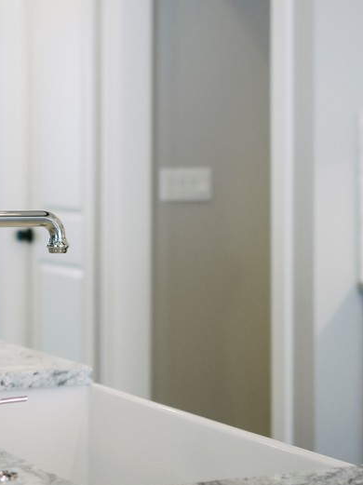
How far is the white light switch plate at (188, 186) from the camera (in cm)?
371.1
